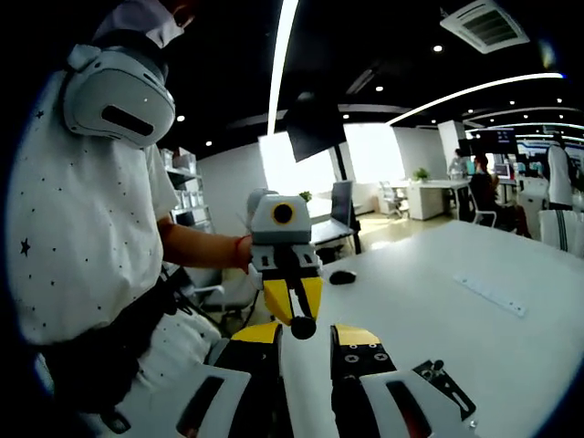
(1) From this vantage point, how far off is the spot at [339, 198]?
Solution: 1060 millimeters.
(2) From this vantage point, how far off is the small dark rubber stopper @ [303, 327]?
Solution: 144 millimeters.
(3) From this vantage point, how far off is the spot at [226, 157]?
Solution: 3959 millimeters.
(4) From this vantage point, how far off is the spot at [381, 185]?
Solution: 4485 millimeters.
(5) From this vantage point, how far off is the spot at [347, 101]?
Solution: 3370 millimeters.
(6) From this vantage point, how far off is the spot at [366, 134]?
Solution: 4524 millimeters.
